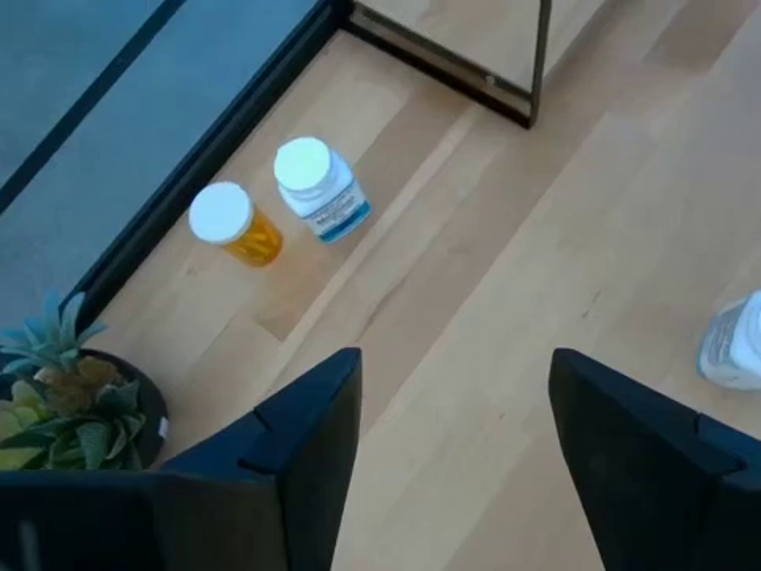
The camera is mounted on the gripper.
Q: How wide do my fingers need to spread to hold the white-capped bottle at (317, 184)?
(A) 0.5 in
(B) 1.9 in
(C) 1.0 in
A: B
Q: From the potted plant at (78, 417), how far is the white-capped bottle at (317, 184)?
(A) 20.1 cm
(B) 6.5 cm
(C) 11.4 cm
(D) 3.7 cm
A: A
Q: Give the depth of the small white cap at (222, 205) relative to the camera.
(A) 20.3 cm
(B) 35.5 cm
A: B
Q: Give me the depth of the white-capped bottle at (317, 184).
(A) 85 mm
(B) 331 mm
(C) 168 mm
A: B
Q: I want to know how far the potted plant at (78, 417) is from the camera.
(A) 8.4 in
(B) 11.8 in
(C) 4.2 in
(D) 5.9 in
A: B
